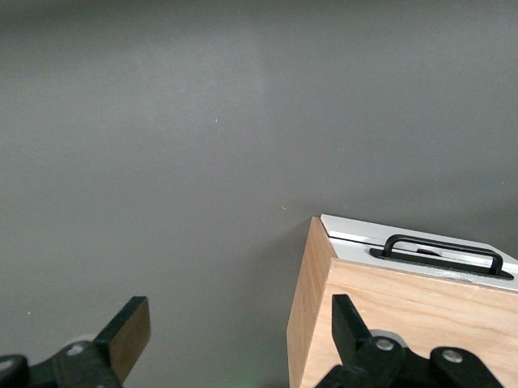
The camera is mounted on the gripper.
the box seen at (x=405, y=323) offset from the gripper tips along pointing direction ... 235mm
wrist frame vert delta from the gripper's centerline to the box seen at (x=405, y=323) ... Down by 125mm
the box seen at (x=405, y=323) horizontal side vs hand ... Right
